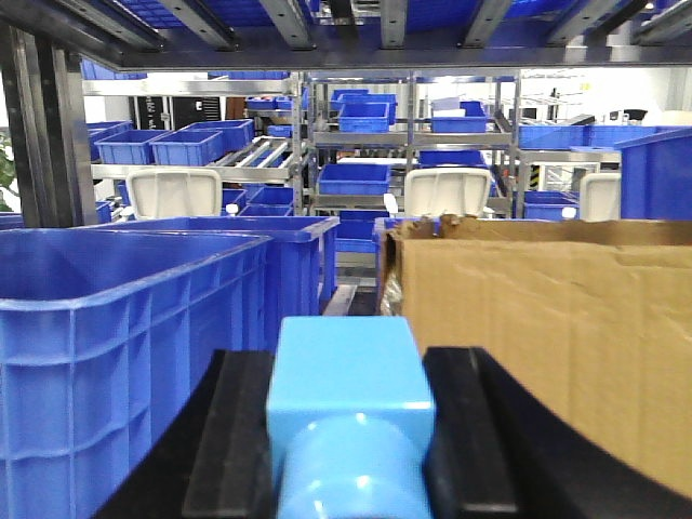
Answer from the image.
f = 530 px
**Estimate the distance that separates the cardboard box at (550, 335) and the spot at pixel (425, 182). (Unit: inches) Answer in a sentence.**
In the real scene, the cardboard box at (550, 335) and the spot at pixel (425, 182) are separated by 75.5 in, point to point.

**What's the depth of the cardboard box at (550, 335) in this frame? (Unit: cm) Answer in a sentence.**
Measured from the camera, the cardboard box at (550, 335) is 34.3 cm away.

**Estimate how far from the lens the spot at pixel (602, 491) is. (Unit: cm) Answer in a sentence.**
From the viewpoint of this photo, the spot at pixel (602, 491) is 6.7 cm away.

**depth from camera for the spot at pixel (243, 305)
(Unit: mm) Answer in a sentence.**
The distance from the camera to the spot at pixel (243, 305) is 552 mm.

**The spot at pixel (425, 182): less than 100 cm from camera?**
no

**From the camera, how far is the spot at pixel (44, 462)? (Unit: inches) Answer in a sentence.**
The range from the camera to the spot at pixel (44, 462) is 10.9 in.

